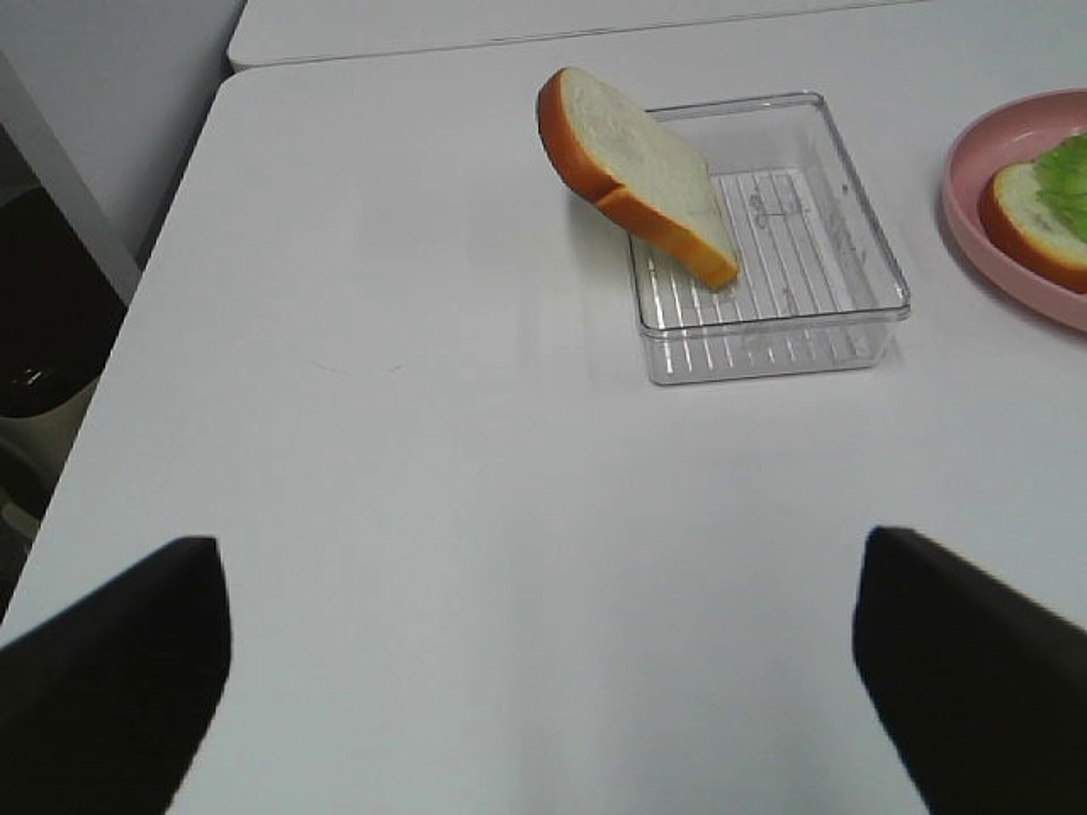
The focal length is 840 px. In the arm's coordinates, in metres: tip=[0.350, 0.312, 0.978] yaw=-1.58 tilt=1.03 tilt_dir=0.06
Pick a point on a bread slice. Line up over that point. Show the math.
Bread slice: at (613, 153)
Going straight down, the gripper lands: below the picture
Gap right in the picture ≈ 0.025 m
Gap up in the picture ≈ 0.312 m
Picture right, in the arm's axes = (cos(yaw), sin(yaw)) = (cos(-1.58), sin(-1.58)) = (-0.009, -1.000)
Picture up, in the arm's axes = (-sin(yaw), cos(yaw)) = (1.000, -0.009)
Move = gap right · picture right + gap up · picture up = 0.025 · (-0.009, -1.000) + 0.312 · (1.000, -0.009) = (0.312, -0.028) m
Target = tip + move = (0.350, 0.312) + (0.312, -0.028) = (0.662, 0.284) m
Length of the move = √(0.312² + (-0.028)²) = 0.313 m
Lined up to begin with (within 0.02 m)? 0.313 ≥ 0.02, so no
